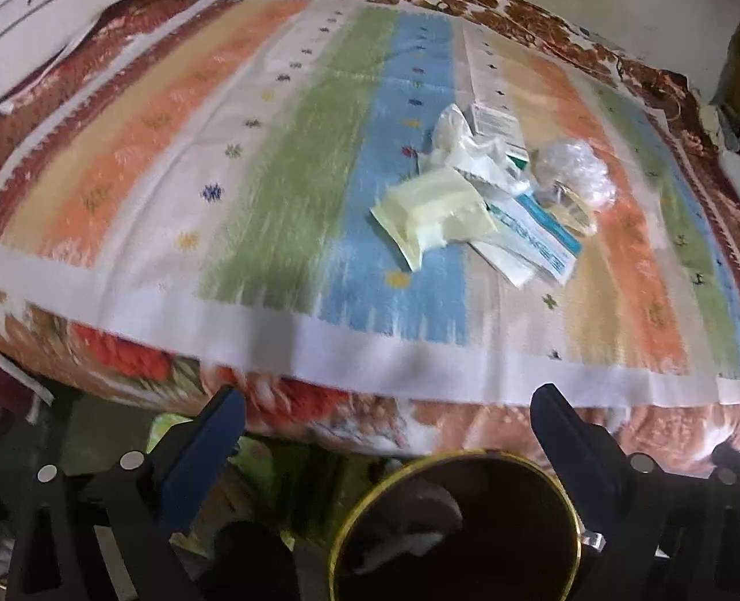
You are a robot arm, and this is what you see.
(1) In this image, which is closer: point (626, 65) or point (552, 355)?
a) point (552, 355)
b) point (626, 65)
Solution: a
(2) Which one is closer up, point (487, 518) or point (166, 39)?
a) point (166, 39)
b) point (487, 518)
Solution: b
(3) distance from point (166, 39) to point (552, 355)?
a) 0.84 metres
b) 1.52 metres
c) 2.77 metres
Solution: a
